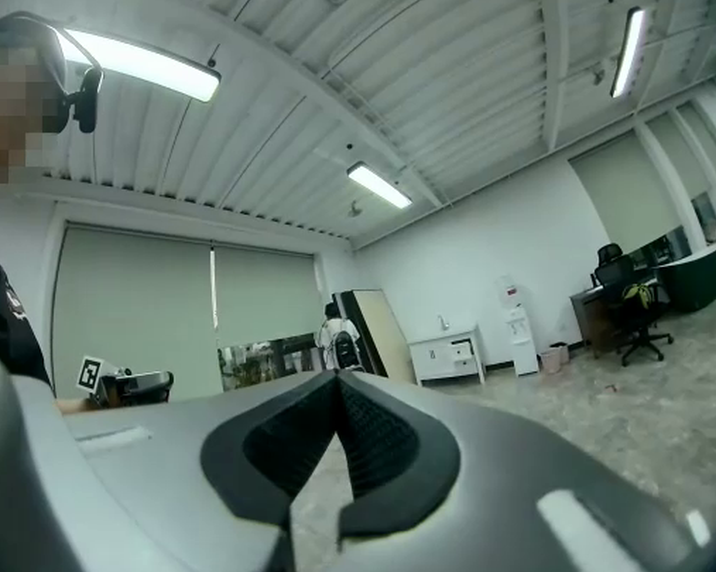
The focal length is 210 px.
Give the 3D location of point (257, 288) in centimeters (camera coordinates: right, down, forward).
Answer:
(-140.9, 5.6, 282.3)

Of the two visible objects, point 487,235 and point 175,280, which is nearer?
point 175,280

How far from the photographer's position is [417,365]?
3.281 meters

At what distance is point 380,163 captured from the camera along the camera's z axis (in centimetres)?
231.0

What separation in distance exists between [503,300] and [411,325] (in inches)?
65.24

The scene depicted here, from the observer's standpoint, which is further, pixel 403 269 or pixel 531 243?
pixel 403 269

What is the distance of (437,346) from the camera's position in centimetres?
311.4

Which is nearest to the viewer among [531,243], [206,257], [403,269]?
[206,257]

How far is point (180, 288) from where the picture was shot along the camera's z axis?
2.009 meters

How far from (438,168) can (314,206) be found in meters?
1.860

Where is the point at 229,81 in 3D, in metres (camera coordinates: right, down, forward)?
(-0.879, -1.421, 0.940)

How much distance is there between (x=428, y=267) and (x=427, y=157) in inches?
74.35

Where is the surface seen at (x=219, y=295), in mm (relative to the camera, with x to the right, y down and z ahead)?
(-1728, 153, 2375)

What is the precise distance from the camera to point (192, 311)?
2.076 metres

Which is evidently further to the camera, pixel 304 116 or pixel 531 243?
pixel 531 243

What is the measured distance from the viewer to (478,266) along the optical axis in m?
3.208

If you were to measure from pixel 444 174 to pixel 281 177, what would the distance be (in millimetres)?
2300

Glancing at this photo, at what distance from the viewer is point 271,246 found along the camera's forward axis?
10.240 feet

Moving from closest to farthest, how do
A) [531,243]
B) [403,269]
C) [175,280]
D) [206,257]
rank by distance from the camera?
[175,280] → [206,257] → [531,243] → [403,269]

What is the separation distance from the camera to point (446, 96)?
1.509 m

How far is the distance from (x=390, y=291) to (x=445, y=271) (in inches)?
44.03

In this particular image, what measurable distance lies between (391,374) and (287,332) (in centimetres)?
168.6

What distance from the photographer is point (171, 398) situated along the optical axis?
5.410 ft
